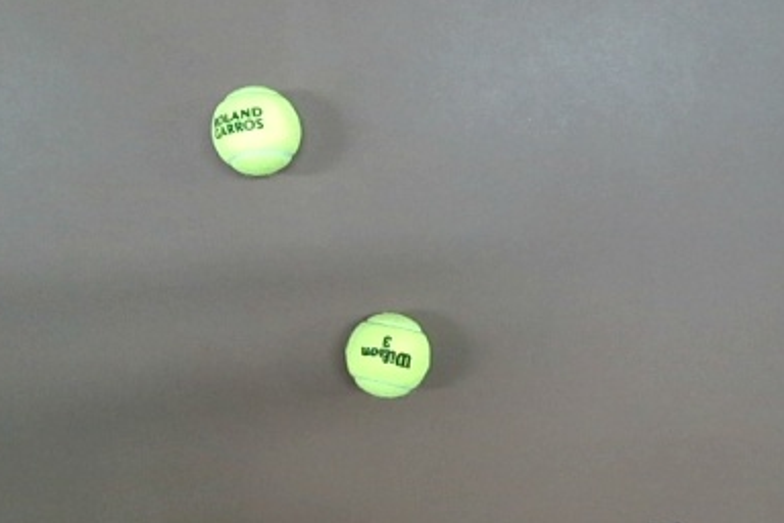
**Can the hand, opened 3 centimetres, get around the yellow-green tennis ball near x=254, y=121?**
No.

